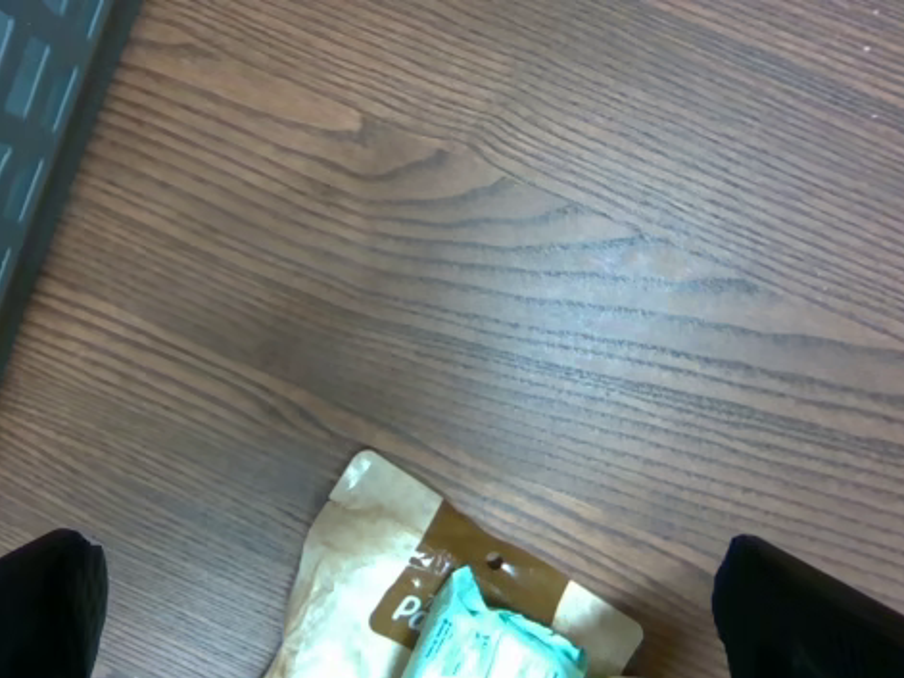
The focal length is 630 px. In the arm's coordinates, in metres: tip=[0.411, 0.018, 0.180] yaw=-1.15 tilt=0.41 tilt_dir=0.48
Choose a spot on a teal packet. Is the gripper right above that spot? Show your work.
Teal packet: at (488, 652)
Spot straight below the gripper: (405, 405)
Offset right in the picture ≈ 0.034 m
Offset up in the picture ≈ -0.094 m
Picture right, in the arm's axes = (cos(yaw), sin(yaw)) = (cos(-1.15), sin(-1.15)) = (0.408, -0.913)
Picture up, in the arm's axes = (-sin(yaw), cos(yaw)) = (0.913, 0.408)
Move = offset right × picture right + offset up × picture up = 0.034 × (0.408, -0.913) + (-0.094) × (0.913, 0.408) = (-0.072, -0.069) m
Target = tip + move = (0.411, 0.018) + (-0.072, -0.069) = (0.339, -0.051) m
Length of the move = √((-0.072)² + (-0.069)²) = 0.100 m
Lined up (within 0.02 m)? 0.100 ≥ 0.02, so no
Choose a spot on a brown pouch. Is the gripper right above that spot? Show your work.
Brown pouch: at (394, 538)
Spot straight below the gripper: (405, 405)
Offset right in the picture ≈ -0.005 m
Offset up in the picture ≈ -0.055 m
Picture right, in the arm's axes = (cos(yaw), sin(yaw)) = (cos(-1.15), sin(-1.15)) = (0.408, -0.913)
Picture up, in the arm's axes = (-sin(yaw), cos(yaw)) = (0.913, 0.408)
Move = offset right × picture right + offset up × picture up = -0.005 × (0.408, -0.913) + (-0.055) × (0.913, 0.408) = (-0.052, -0.018) m
Target = tip + move = (0.411, 0.018) + (-0.052, -0.018) = (0.359, 0.000) m
Length of the move = √((-0.052)² + (-0.018)²) = 0.055 m
Lined up (within 0.02 m)? 0.055 ≥ 0.02, so no
